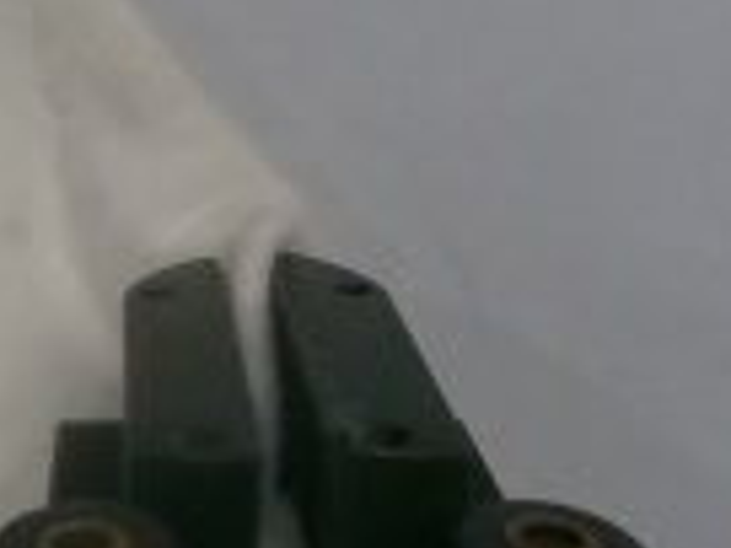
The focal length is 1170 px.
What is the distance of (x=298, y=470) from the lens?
3.40 inches

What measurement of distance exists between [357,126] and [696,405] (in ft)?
0.144

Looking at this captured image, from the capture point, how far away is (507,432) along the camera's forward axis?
0.115 meters

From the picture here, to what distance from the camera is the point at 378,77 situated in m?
0.131

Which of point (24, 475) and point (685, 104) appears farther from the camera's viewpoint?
point (685, 104)

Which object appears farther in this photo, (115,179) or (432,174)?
(432,174)

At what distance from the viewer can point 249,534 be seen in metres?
0.076

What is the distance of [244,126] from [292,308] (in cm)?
3.0

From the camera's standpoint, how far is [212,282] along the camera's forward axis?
0.318 feet

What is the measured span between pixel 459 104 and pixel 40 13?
0.046 metres

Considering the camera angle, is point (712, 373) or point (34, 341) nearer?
point (34, 341)

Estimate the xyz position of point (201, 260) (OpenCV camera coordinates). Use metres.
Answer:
(-0.014, -0.001, 0.100)

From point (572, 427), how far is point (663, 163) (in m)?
0.032

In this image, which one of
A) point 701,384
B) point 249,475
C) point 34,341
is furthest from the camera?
point 701,384

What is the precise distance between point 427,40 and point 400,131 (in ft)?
0.040

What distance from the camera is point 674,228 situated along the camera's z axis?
5.04 inches

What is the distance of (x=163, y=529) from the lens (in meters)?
0.071

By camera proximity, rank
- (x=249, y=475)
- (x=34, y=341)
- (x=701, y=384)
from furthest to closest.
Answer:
(x=701, y=384)
(x=34, y=341)
(x=249, y=475)

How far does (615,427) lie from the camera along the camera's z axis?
0.118 meters

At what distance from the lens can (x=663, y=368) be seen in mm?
121

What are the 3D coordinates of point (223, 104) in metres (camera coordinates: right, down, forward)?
(-0.015, -0.017, 0.117)

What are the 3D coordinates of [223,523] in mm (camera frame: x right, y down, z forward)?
(-9, 16, 76)
